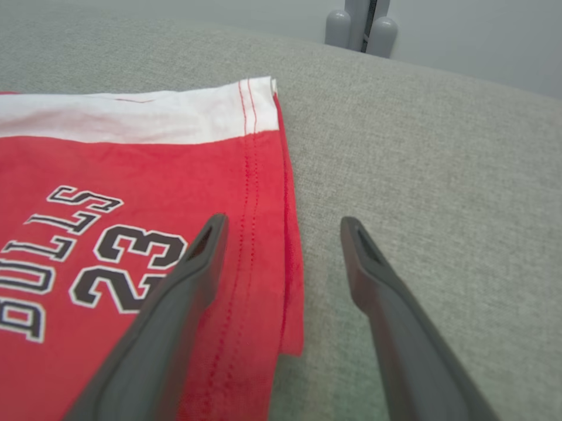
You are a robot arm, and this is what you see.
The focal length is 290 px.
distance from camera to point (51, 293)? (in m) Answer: 0.093 metres
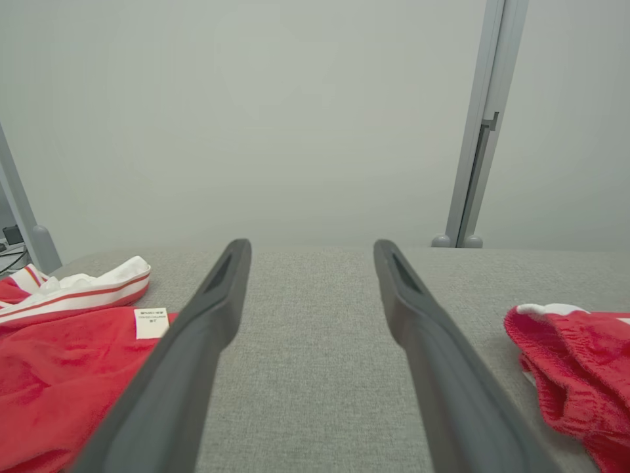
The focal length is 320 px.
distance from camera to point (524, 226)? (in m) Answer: 0.690 metres
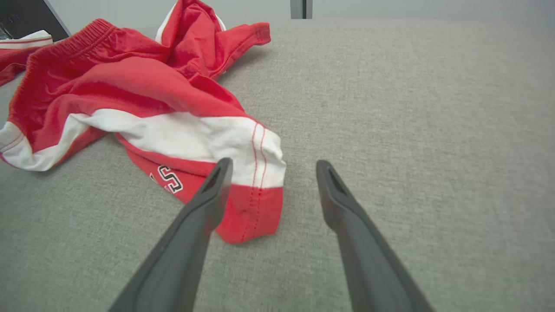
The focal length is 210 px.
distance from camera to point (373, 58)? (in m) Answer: 0.228 metres
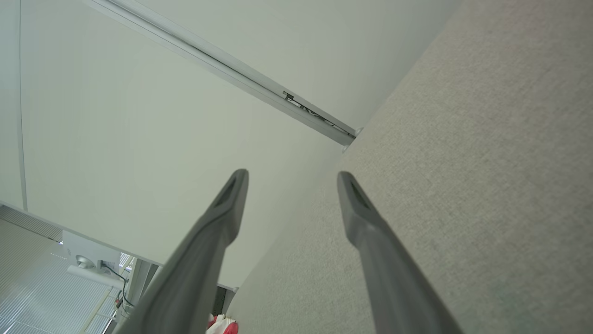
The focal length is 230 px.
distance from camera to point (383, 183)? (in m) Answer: 0.278 metres
